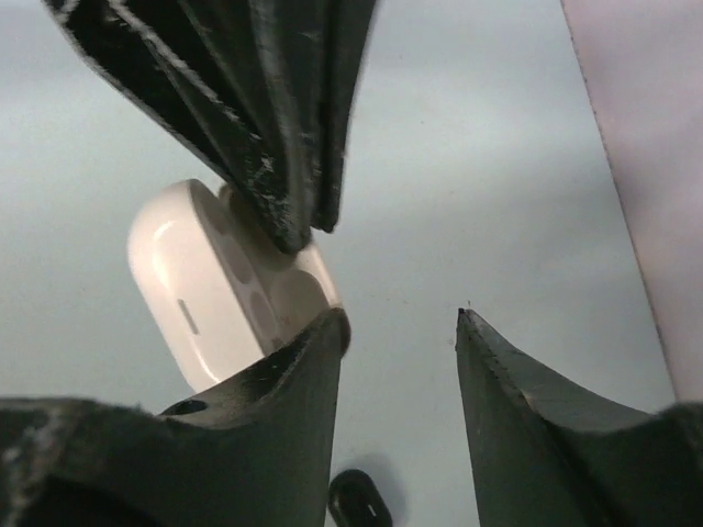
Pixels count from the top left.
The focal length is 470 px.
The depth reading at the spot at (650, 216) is 47.7 cm.
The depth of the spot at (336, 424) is 38.8 cm.
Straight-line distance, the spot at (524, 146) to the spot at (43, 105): 43.2 cm.
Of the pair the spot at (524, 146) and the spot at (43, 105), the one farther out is the spot at (524, 146).
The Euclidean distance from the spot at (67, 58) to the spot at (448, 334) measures 38.7 cm.
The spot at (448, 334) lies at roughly 42.7 cm from the camera.
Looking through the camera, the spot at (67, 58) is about 39.5 cm away.
